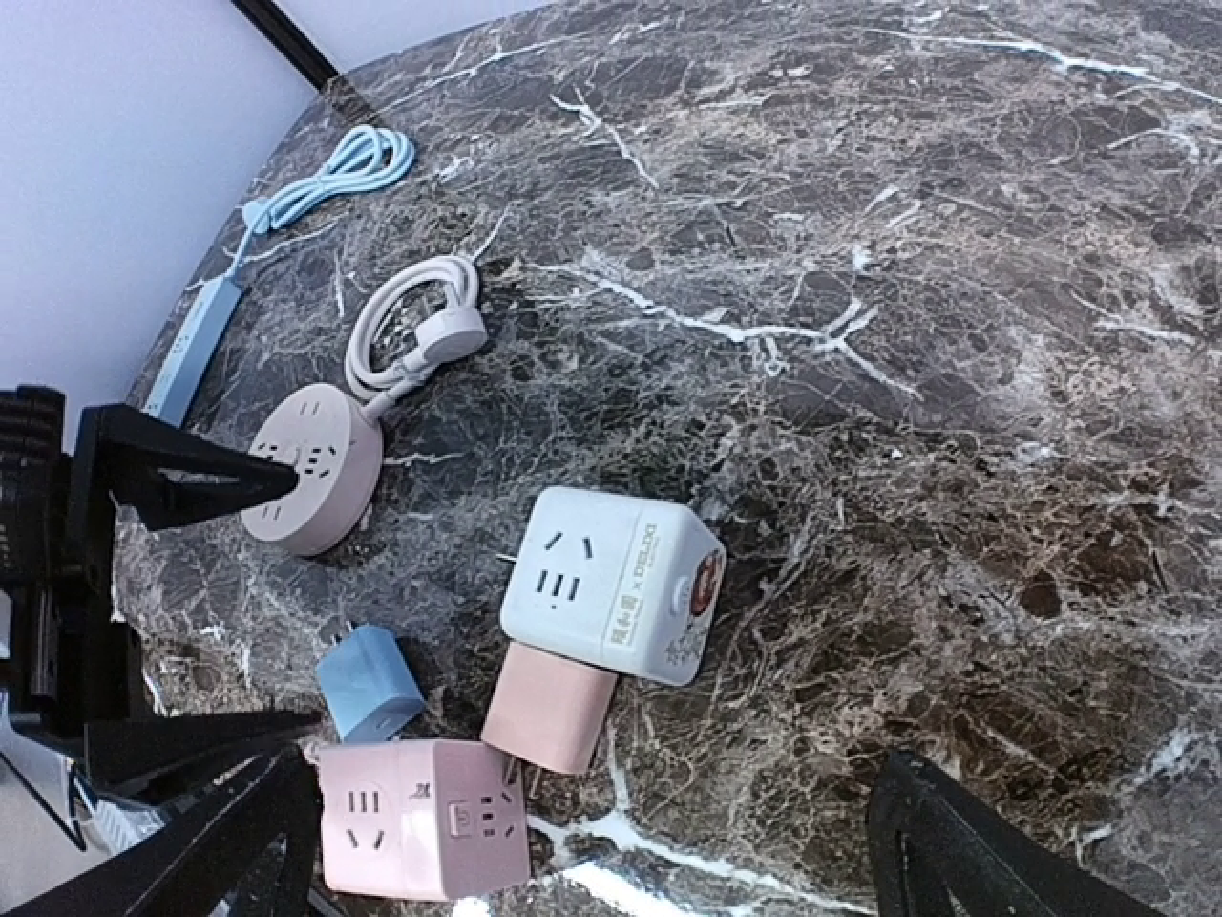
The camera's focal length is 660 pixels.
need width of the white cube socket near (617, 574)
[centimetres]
7.3 cm
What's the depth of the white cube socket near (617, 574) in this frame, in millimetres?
204 mm
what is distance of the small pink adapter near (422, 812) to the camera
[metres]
0.195 m
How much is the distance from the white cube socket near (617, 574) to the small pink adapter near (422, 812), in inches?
4.2 in
